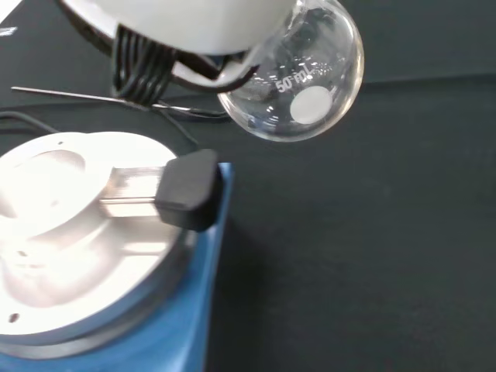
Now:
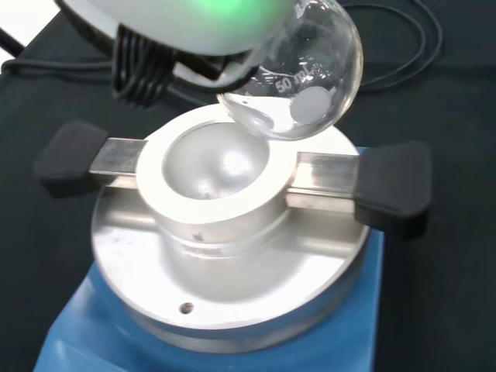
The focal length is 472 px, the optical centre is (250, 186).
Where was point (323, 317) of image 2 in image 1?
[150, 312]
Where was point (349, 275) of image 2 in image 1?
[167, 271]
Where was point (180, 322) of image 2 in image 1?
[5, 330]
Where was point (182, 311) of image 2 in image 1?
[10, 321]
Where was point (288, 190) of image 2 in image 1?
[101, 201]
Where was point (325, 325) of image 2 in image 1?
[154, 321]
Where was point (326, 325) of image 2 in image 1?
[156, 321]
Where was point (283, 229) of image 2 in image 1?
[106, 238]
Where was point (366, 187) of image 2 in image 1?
[164, 191]
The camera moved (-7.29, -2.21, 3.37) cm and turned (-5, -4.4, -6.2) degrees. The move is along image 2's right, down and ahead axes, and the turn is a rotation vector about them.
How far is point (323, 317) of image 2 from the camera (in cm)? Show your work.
In image 1: (150, 312)
Lens distortion: small
Without the rotation = (150, 312) rotated by (5, 4.4, 6.2) degrees = (178, 258)
Disparity in x = 178 - 323 = -145 px
Pixels from centre = 178 - 250 = -72 px
Depth = (focal length · move right - pixels from centre · move ahead) / disparity = (472 · (-7.29) - (-72) · 3.37) / (-145) = (-3440.88 - (-242.64)) / (-145) = -3198.24 / (-145) = 22.1 cm
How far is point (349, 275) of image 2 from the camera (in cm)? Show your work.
In image 1: (167, 271)
Lens distortion: small
Without the rotation = (167, 271) rotated by (5, 4.4, 6.2) degrees = (198, 221)
Disparity in x = 198 - 349 = -151 px
Pixels from centre = 198 - 250 = -52 px
Depth = (focal length · move right - pixels from centre · move ahead) / disparity = (472 · (-7.29) - (-52) · 3.37) / (-151) = (-3440.88 - (-175.24)) / (-151) = -3265.64 / (-151) = 21.6 cm
